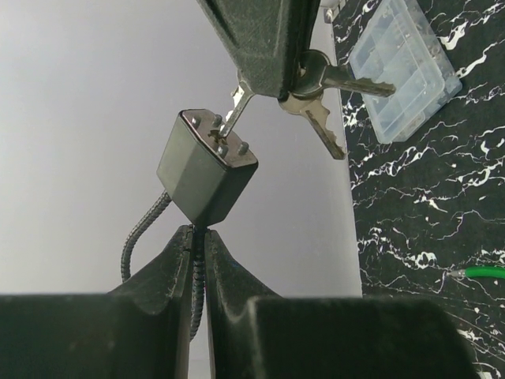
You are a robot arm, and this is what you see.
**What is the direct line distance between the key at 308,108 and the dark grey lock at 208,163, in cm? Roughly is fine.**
About 4 centimeters apart.

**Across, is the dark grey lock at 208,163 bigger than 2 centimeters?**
yes

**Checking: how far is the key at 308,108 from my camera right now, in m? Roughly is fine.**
The camera is 0.11 meters from the key at 308,108.

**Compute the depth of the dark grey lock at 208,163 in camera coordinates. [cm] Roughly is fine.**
Its depth is about 12 centimeters.

